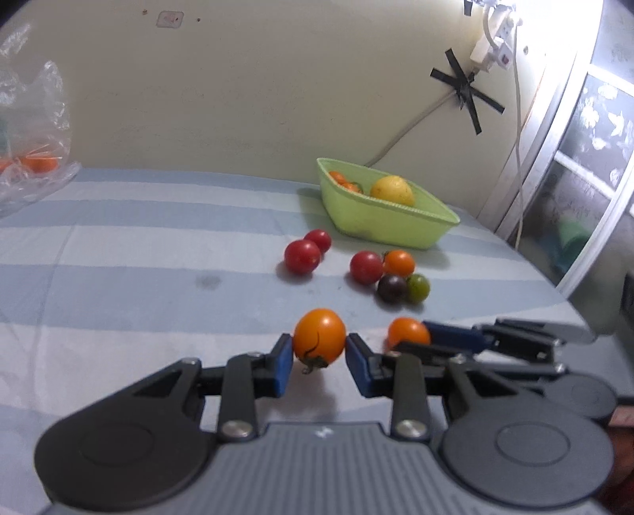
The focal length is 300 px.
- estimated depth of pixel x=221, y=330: 18.6 centimeters
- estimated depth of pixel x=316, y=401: 16.5 centimeters
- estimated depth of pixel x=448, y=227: 34.9 centimeters
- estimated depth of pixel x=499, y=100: 49.6 centimeters
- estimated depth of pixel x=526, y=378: 12.9 centimeters
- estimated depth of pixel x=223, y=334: 18.3 centimeters
